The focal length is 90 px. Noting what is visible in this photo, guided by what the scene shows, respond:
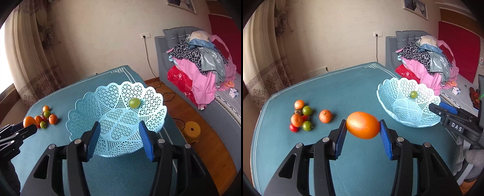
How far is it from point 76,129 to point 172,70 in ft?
4.855

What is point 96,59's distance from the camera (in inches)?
53.00

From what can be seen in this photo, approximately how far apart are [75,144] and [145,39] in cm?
167.4

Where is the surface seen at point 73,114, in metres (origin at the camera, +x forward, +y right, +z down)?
(0.199, -0.111, 0.035)

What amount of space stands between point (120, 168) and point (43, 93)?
100.8cm

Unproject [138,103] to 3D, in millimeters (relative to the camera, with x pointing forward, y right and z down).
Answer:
(230, 46, 8)

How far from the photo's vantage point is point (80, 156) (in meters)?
0.061

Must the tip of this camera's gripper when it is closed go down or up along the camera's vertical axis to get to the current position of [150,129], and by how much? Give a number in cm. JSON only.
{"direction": "down", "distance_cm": 2.0}

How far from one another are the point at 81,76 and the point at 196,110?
1.801 metres

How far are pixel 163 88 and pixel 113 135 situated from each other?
1.509 meters

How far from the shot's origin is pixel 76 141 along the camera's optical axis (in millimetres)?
73

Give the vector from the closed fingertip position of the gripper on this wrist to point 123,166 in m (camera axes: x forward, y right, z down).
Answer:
(0.008, 0.005, 0.086)

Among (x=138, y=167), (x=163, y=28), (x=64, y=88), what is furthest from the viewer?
(x=163, y=28)

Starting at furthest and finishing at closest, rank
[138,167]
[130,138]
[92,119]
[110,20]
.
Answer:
[110,20] > [92,119] > [130,138] > [138,167]

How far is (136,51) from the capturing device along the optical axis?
1.380m

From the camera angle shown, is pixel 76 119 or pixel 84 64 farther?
pixel 84 64

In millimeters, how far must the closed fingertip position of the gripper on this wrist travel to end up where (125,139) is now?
68

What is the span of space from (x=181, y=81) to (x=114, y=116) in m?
1.211

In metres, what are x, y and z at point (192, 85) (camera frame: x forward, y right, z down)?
(0.838, 0.854, -0.166)

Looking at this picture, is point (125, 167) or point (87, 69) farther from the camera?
point (87, 69)

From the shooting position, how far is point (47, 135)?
0.238 m

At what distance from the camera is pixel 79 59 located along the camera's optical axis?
4.191 feet

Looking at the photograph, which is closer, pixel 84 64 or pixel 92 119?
pixel 92 119

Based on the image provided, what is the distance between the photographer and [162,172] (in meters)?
0.041

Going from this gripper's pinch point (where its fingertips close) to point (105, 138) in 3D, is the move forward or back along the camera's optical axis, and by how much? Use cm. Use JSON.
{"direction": "forward", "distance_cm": 6.1}

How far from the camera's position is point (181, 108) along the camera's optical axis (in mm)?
1015

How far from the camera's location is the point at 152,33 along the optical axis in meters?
1.229
